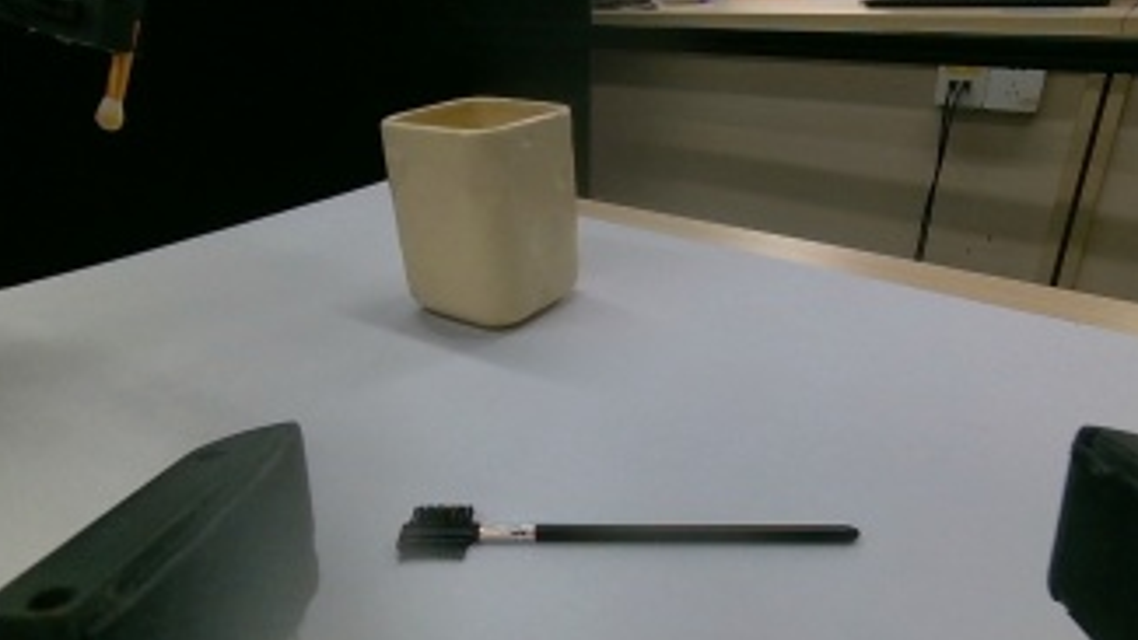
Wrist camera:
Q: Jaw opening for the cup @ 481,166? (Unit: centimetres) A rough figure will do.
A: 10
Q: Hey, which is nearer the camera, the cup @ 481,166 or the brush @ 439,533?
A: brush
